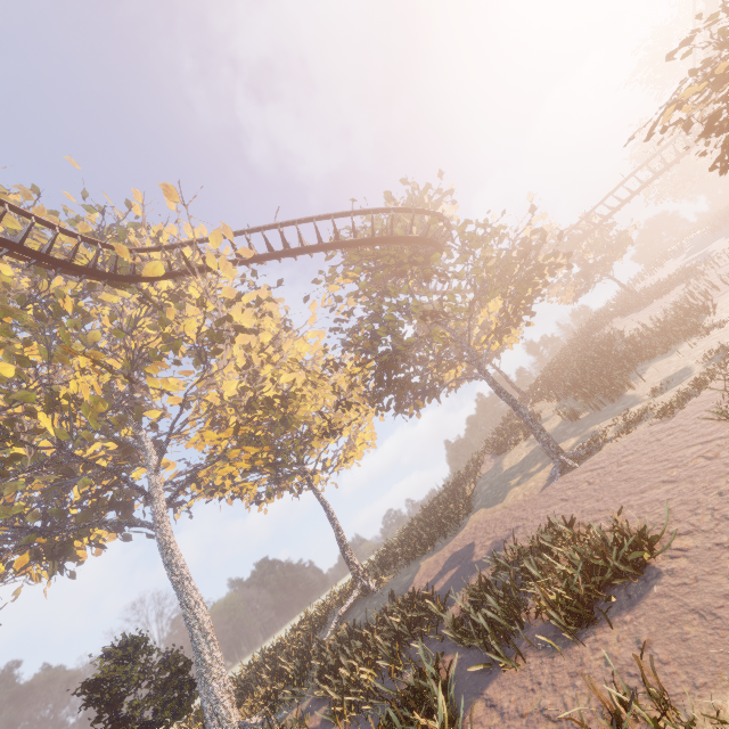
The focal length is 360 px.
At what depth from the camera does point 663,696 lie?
5.14m

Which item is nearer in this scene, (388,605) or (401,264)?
(388,605)

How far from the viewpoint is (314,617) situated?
2412 cm

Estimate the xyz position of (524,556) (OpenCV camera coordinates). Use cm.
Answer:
(550, 660, 1253)

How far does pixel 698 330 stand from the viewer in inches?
854

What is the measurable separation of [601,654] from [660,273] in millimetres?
49338

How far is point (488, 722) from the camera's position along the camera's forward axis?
7387 mm

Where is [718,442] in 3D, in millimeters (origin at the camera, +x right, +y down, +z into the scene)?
(10582, 2335, 10906)

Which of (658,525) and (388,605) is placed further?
(388,605)

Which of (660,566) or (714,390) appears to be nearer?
(660,566)

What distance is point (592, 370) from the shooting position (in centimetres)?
2789

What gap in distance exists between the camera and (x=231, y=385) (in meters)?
21.6

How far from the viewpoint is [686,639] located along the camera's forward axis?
20.8 ft

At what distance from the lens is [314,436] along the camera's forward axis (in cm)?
2445

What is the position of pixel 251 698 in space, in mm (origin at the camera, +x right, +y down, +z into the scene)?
(-5850, 17255, 18812)

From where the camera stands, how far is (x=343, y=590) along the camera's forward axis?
26703 millimetres

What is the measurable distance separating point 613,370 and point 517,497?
1323 cm

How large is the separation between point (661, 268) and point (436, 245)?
4215 cm

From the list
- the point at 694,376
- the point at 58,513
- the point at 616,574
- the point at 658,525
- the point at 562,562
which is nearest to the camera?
the point at 616,574

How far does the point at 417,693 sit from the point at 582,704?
4199 millimetres

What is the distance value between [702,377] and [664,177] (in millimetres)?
60547

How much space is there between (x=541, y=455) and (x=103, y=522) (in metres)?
25.9

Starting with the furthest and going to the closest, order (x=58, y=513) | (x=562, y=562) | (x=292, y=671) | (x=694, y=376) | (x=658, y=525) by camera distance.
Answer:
(x=58, y=513), (x=292, y=671), (x=694, y=376), (x=562, y=562), (x=658, y=525)
